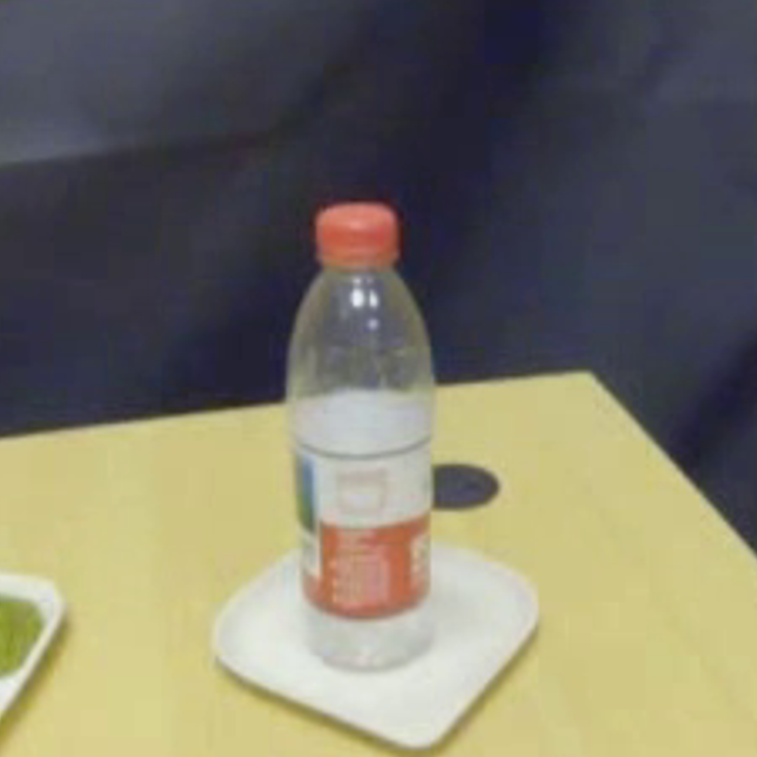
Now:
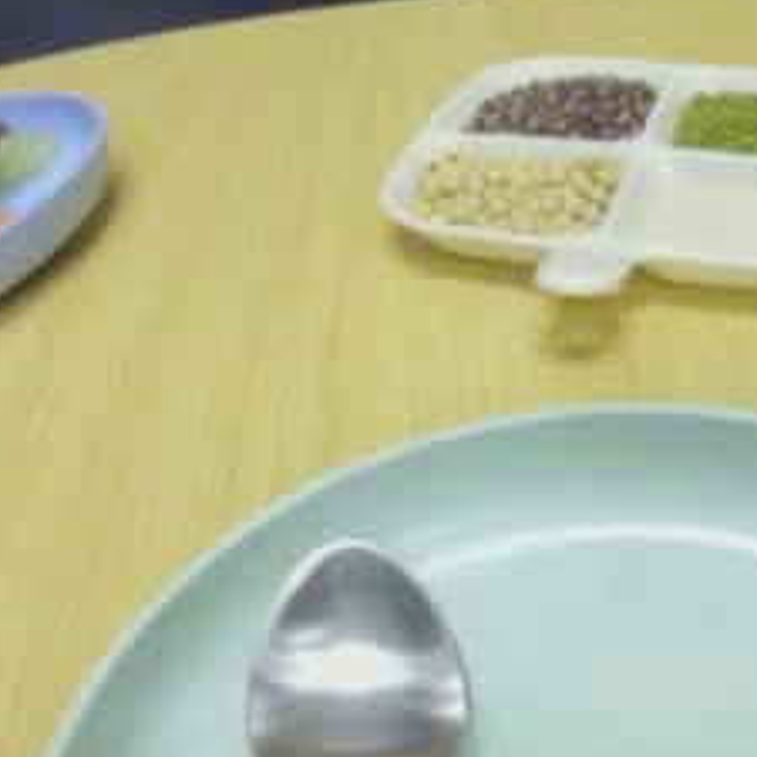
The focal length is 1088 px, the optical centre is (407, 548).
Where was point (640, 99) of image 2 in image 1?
out of view
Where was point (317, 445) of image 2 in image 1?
out of view
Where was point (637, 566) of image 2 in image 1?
out of view
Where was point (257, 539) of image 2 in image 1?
out of view
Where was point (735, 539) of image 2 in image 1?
out of view
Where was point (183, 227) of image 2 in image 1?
out of view
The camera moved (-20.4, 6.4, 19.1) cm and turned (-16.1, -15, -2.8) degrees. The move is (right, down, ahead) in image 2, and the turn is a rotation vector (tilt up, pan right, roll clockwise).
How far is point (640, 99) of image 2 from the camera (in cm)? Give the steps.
Match in image 1: out of view, so can't triangulate
Depth by eye ≈ 38.2 cm
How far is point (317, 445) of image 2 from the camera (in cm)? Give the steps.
Match in image 1: out of view, so can't triangulate
Depth by eye ≈ 27.2 cm
